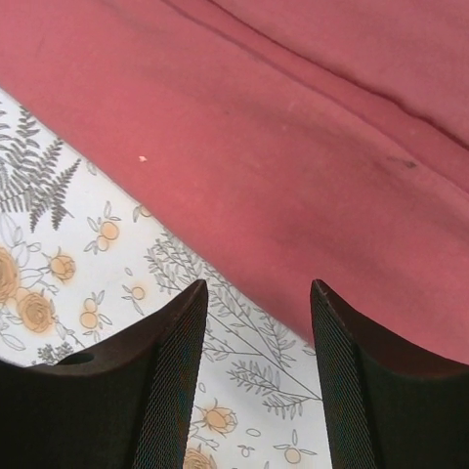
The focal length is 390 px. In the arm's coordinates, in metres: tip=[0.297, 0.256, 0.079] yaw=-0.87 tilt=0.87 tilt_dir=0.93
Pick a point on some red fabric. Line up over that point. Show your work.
Red fabric: at (374, 149)
Where the gripper would land: (286, 271)
Gap right in the image ~ 0.044 m
Gap up in the image ~ 0.061 m
Image right, in the arm's axes = (cos(yaw), sin(yaw)) = (cos(-0.87), sin(-0.87)) = (0.645, -0.764)
Image up, in the arm's axes = (-sin(yaw), cos(yaw)) = (0.764, 0.645)
Move = gap right * image right + gap up * image up = 0.044 * (0.645, -0.764) + 0.061 * (0.764, 0.645) = (0.075, 0.006) m
Target = tip + move = (0.297, 0.256) + (0.075, 0.006) = (0.372, 0.262) m
Length of the move = sqrt(0.075**2 + 0.006**2) = 0.075 m
Already lined up (within 0.02 m)? 0.075 >= 0.02, so no
